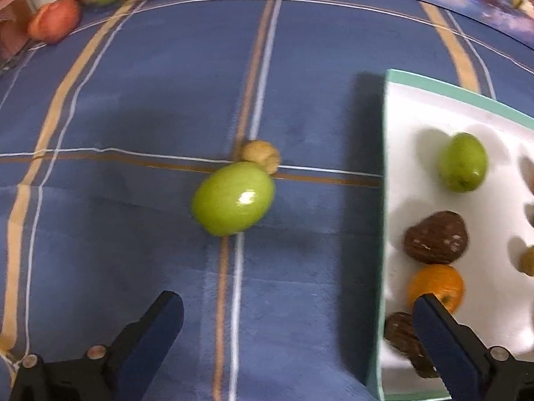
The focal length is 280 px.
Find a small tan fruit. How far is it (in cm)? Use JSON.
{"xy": [261, 156], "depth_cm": 16.9}
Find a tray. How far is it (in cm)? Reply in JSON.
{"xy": [384, 175], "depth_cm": 16.4}
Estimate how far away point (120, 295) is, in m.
0.158
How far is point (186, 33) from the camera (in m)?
0.231
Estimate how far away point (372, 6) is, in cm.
25.8
